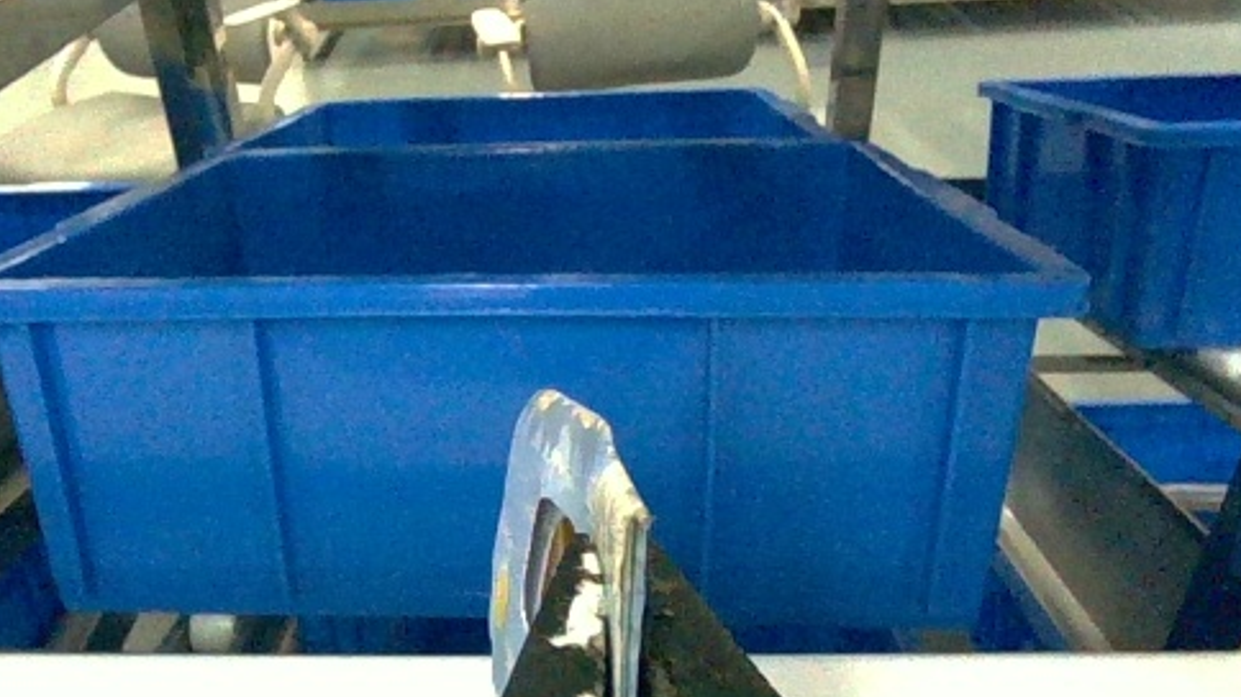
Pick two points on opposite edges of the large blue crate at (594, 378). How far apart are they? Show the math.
True span ≈ 43.2 cm
Opposite edges: (2, 365), (1022, 388)
Apparent span = √((1022 - 2)² + (388 - 365)²) = 1020 px
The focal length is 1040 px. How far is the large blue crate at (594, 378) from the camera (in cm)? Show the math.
Distance = focal length · true span / apparent span = 1040 · 43.2 / 1020 = 44.0 cm
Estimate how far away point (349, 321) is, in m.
0.43
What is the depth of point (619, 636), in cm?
8.1
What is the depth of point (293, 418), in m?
0.45
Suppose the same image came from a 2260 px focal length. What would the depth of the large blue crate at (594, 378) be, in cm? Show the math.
Distance = focal length · true span / apparent span = 2260 · 43.2 / 1020 = 95.7 cm
